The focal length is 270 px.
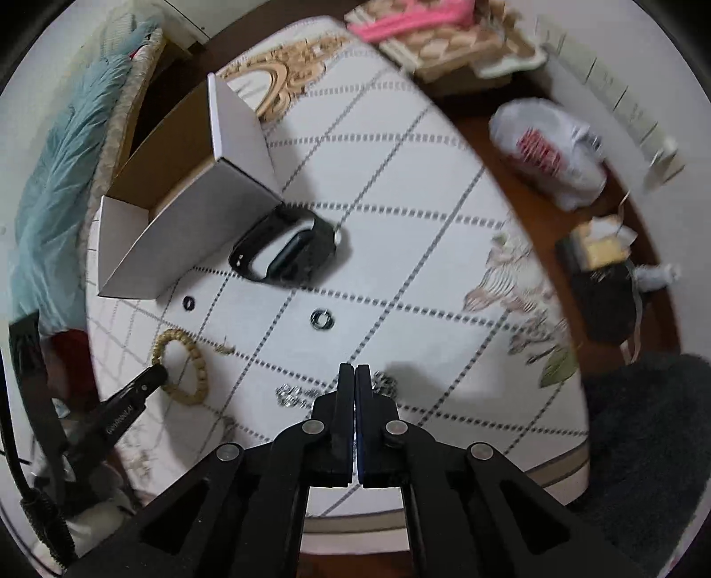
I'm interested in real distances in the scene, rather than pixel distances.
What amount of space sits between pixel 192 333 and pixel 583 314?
0.701m

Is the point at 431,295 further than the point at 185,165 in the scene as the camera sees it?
No

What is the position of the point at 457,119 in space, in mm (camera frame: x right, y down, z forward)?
(272, -480, 567)

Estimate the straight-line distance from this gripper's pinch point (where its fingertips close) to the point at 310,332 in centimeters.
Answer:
5.3

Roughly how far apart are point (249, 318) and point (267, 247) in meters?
0.052

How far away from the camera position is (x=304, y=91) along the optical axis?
191mm

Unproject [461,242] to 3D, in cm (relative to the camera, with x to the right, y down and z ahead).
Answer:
(6.1, -3.4, 14.6)

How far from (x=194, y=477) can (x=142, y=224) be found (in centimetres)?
29.7

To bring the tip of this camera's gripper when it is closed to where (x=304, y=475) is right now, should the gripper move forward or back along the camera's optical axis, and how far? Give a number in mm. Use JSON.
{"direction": "back", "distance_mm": 68}

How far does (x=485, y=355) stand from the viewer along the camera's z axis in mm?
138

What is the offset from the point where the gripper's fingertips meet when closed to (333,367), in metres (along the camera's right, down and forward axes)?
(-0.014, 0.003, 0.036)

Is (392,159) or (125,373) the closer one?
(392,159)

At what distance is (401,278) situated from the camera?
15.6 cm

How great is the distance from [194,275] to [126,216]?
12.8cm

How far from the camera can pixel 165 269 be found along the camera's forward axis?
191 millimetres

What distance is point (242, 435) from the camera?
0.184 m

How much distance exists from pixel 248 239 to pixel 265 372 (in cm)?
9.2

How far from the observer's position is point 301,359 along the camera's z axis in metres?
0.172

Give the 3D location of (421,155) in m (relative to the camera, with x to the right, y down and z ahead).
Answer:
(0.044, -0.095, 0.156)

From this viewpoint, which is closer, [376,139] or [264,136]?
[376,139]

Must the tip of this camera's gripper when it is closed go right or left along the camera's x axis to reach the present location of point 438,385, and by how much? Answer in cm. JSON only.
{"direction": "right", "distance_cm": 4.7}

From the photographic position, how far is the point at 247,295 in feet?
0.618

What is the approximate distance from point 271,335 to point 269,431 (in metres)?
0.072

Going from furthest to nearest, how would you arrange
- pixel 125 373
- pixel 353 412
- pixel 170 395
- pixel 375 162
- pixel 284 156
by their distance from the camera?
pixel 125 373
pixel 170 395
pixel 284 156
pixel 375 162
pixel 353 412

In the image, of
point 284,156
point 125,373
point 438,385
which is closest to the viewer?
point 438,385

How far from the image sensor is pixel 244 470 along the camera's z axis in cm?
6.1

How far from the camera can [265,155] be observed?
18.4 cm
